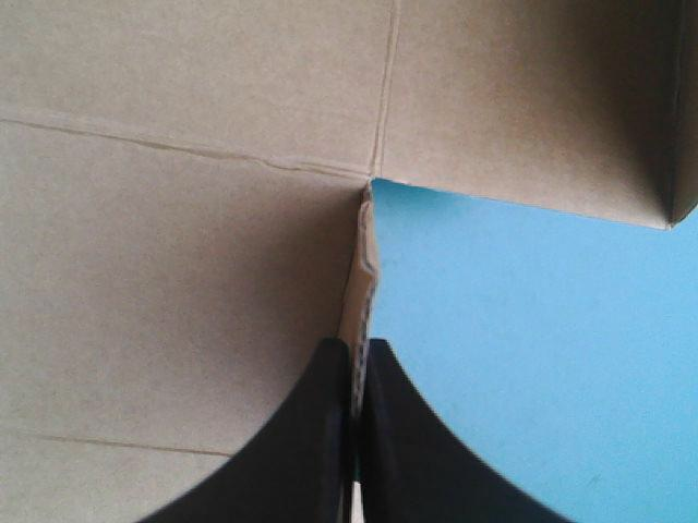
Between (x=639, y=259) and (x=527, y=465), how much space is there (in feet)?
0.38

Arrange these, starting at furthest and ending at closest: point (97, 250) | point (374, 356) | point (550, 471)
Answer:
point (550, 471) → point (97, 250) → point (374, 356)

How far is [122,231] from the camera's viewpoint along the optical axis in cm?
20.7

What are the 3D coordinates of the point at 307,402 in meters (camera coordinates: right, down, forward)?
(-0.007, 0.028, 0.089)

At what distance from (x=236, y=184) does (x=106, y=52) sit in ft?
0.22

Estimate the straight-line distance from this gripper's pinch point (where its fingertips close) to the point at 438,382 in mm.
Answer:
139

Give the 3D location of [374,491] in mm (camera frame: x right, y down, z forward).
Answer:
(4, 38, 81)

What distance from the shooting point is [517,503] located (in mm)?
63

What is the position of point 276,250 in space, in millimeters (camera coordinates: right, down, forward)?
(-29, 6, 221)

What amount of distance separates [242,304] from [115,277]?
0.05 m

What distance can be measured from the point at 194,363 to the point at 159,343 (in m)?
0.02

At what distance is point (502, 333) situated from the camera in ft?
0.84

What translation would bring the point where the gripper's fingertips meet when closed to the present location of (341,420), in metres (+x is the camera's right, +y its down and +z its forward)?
(-0.002, -0.001, -0.031)

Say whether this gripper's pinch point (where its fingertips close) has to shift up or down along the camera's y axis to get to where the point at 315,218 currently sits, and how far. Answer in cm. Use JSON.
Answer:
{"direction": "up", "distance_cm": 3.9}

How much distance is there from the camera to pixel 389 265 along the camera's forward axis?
237 mm

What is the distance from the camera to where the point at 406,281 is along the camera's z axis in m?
0.24

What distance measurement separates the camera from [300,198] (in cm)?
22.0

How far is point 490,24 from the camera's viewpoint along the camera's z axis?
221mm

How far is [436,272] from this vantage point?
244 millimetres

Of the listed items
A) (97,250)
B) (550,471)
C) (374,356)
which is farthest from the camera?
(550,471)

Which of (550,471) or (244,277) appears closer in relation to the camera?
(244,277)

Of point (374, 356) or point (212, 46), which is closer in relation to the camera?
point (374, 356)

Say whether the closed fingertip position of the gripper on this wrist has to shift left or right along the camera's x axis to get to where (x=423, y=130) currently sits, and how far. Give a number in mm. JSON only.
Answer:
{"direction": "right", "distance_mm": 29}

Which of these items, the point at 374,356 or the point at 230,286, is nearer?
the point at 374,356

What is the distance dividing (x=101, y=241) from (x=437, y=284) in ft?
0.46

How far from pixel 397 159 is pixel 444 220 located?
0.04m

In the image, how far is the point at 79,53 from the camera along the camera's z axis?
198mm
